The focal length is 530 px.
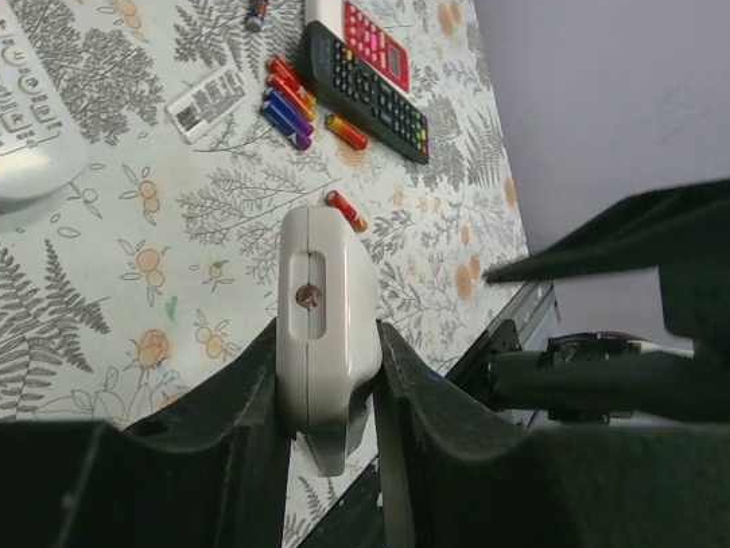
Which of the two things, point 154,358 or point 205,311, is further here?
point 205,311

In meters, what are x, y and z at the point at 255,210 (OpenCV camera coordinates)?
(-0.068, -0.039, 0.325)

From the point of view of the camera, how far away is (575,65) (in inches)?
27.42

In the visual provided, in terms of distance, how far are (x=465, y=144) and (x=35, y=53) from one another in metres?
0.479

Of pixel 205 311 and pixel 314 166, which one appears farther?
pixel 314 166

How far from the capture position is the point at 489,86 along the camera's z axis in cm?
70.2

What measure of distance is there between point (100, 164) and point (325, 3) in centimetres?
22.4

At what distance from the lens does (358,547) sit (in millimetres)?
378

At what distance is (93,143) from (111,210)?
3.2 centimetres

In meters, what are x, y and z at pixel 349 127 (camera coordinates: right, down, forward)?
(-0.012, -0.112, 0.403)

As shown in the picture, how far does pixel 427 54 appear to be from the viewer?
556 mm

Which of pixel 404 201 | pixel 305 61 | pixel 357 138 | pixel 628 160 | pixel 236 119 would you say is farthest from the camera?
pixel 628 160

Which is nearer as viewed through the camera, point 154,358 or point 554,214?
point 154,358

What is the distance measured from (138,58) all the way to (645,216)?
0.811 ft

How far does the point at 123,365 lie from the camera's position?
0.243 meters

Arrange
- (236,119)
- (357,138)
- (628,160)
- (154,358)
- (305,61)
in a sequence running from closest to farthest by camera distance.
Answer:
(154,358)
(236,119)
(305,61)
(357,138)
(628,160)

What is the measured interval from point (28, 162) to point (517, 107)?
67.7 centimetres

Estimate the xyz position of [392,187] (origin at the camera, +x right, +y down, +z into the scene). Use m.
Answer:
(0.024, -0.076, 0.466)

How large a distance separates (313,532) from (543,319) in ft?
1.769

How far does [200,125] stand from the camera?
0.294 m

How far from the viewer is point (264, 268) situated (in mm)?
327

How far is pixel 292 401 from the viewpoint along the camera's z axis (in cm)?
10.0

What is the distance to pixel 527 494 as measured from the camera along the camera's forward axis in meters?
0.037
